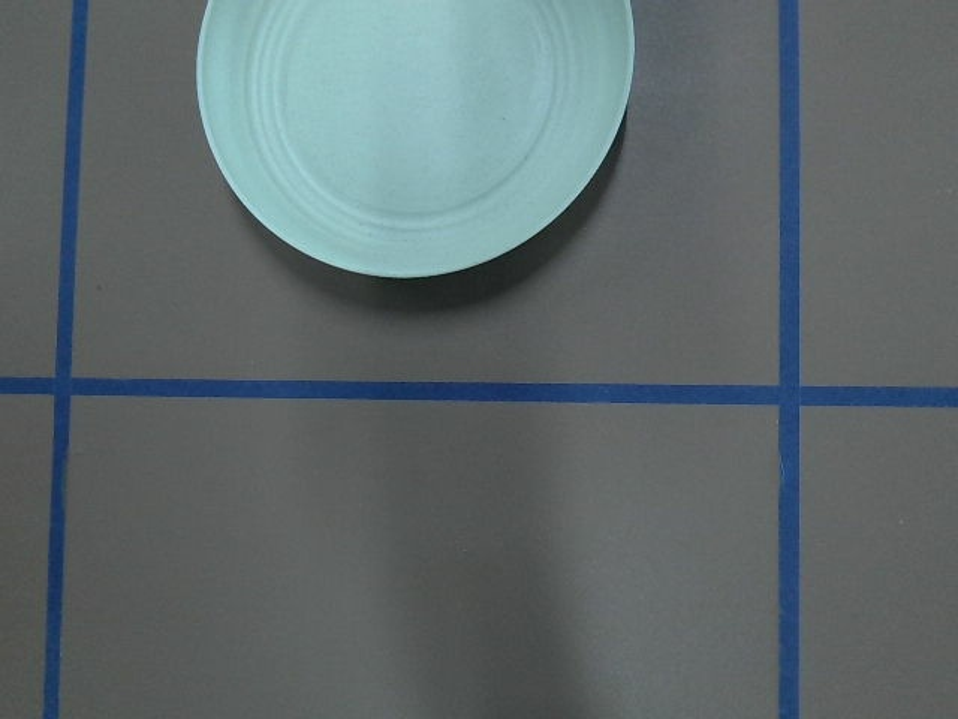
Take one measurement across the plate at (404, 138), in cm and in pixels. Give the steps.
Physical span: about 21.1 cm
Edge pixels: (208, 138), (612, 138)
Apparent span = 612 - 208 = 404 px
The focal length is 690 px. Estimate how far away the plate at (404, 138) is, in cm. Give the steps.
Depth = focal length * physical span / apparent span = 690 * 21.1 / 404 = 36.0 cm
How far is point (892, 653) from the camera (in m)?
0.351
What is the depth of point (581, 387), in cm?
37.2
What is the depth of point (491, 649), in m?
0.374
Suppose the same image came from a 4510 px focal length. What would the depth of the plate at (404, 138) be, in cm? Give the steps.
Depth = focal length * physical span / apparent span = 4510 * 21.1 / 404 = 235.5 cm
